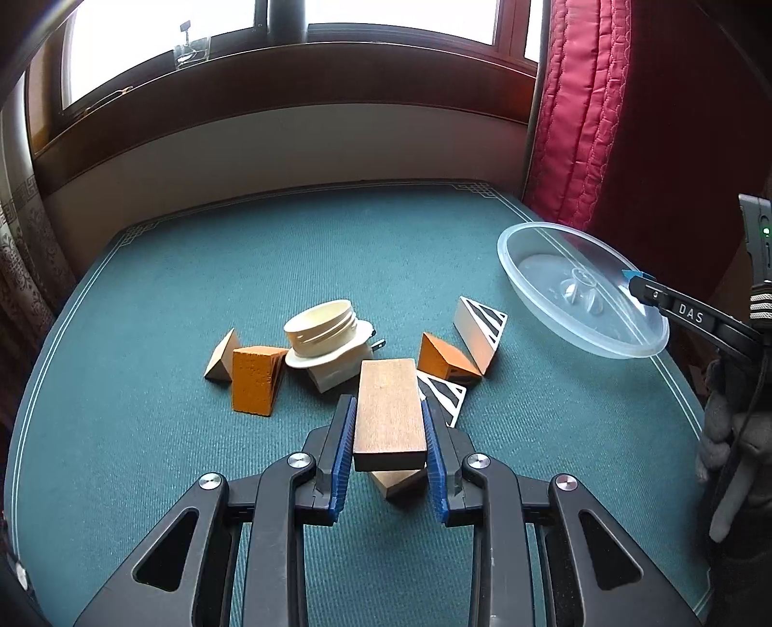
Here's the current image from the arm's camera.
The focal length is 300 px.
Trimming a strip off just one side edge, which side, right or left, would you crop to cut out the plain wooden block at (x=390, y=415) but keep the orange wedge at (x=254, y=379)? Answer in JSON.
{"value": "right"}

If this image were displayed mirrored, would the small tan wedge at (x=223, y=357) show up on the right or left half? Answer in JSON.
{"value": "right"}

Suppose you skip the plain wooden block at (x=390, y=415) except when it is nearer the camera than the orange wedge at (x=254, y=379). Do you skip the plain wooden block at (x=390, y=415)? Answer in JSON.
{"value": "no"}

Compared with the plain wooden block at (x=390, y=415), does the small tan wedge at (x=223, y=357) need the focus ring turned more toward minimum focus? Answer in JSON.
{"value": "no"}

If this image were displayed normally, would the orange wedge at (x=254, y=379) show up on the right or left half? Answer in JSON.
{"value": "left"}

Suppose a detector swapped the horizontal pixel positions of the plain wooden block at (x=390, y=415) and the small tan wedge at (x=223, y=357), with x growing rightward. Would the x-value it gives the plain wooden block at (x=390, y=415) be too small or too large? Answer in JSON.
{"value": "too small"}

